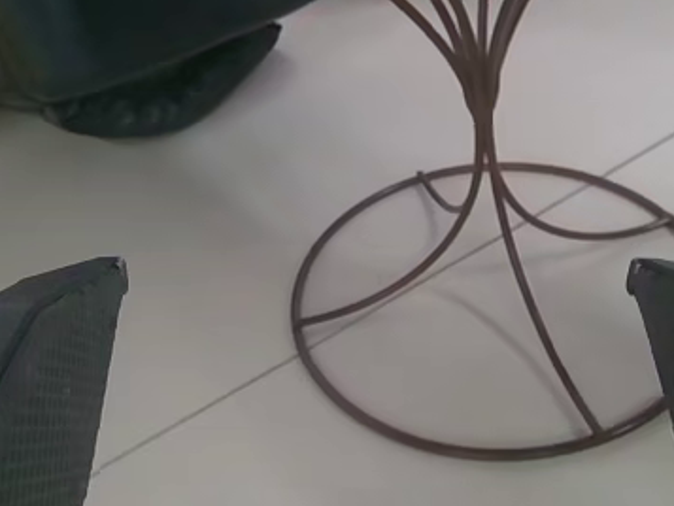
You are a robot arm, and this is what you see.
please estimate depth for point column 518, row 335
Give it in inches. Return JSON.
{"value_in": 10.2}
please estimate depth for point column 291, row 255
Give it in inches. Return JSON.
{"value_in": 12.3}
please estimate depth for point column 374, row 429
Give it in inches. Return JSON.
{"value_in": 9.5}
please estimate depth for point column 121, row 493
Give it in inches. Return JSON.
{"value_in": 9.3}
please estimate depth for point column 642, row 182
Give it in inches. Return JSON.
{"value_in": 12.2}
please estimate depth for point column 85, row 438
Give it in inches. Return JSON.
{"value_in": 3.3}
